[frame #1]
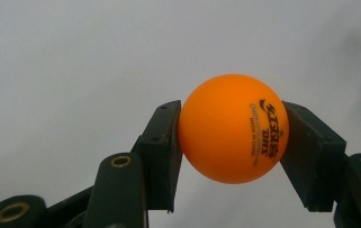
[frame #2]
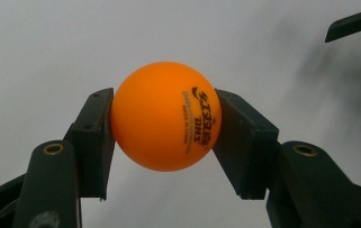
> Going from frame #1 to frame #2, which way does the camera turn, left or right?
Right.
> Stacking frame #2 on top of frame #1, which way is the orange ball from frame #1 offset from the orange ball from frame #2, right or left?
Right.
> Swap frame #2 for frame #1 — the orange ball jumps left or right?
Right.
